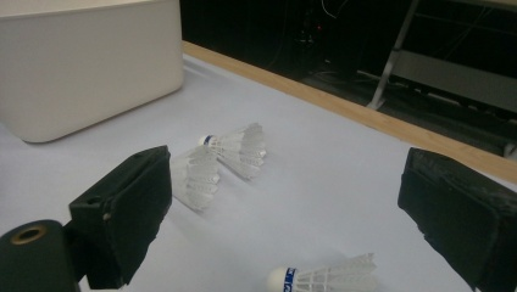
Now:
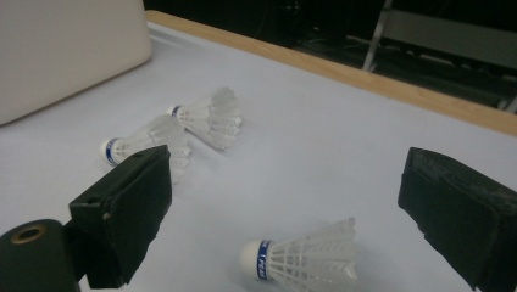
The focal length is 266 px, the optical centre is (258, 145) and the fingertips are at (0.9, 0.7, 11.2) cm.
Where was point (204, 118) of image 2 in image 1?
[235, 150]
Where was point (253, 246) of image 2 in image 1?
[279, 273]
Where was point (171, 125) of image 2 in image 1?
[204, 154]
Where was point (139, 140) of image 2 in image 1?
[177, 166]
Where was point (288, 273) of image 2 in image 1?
out of view
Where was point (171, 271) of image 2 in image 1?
out of view
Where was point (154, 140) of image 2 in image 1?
[188, 166]
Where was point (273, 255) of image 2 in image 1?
[299, 282]
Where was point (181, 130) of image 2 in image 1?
[213, 159]
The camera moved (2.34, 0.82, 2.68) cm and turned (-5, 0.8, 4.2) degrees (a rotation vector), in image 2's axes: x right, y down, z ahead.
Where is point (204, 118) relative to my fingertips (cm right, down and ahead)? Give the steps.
Same point in image 1: (235, 150)
Lens distortion: small
Corrected for the turn = (235, 150) rotated by (5, -0.8, -4.2) degrees = (231, 129)
Disparity in x = 231 − 204 = 27 px
Pixels from centre = 231 − 258 = -27 px
Depth = (focal length × move right − pixels from centre × move ahead) / disparity = (266 × 2.34 − (-27) × 2.68) / 27 = (622.44 − (-72.36)) / 27 = 694.8 / 27 = 25.7 cm
Right of the camera = (x − centre x) × depth / focal length = (204 − 258) × 25.7 / 266 = -5.2 cm
Down from the camera = (y − centre y) × depth / focal length = (118 − 145) × 25.7 / 266 = -2.6 cm
From the fingertips = (right, down, depth) − fingertips = (-5.2, -2.6, 25.7) − (0.9, 0.7, 11.2) = (-6.1, -3.3, 14.5) cm
Between the fingers? no
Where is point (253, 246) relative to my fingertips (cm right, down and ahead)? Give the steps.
Same point in image 1: (279, 273)
Lens distortion: small
Corrected for the turn = (279, 273) rotated by (5, -0.8, -4.2) degrees = (283, 244)
Disparity in x = 283 − 253 = 30 px
Pixels from centre = 283 − 258 = 25 px
Depth = (focal length × move right − pixels from centre × move ahead) / disparity = (266 × 2.34 − 25 × 2.68) / 30 = (622.44 − 67) / 30 = 555.44 / 30 = 18.5 cm
Right of the camera = (x − centre x) × depth / focal length = (253 − 258) × 18.5 / 266 = -0.3 cm
Down from the camera = (y − centre y) × depth / focal length = (246 − 145) × 18.5 / 266 = 7.0 cm
From the fingertips = (right, down, depth) − fingertips = (-0.3, 7.0, 18.5) − (0.9, 0.7, 11.2) = (-1.2, 6.3, 7.3) cm
Between the fingers? no
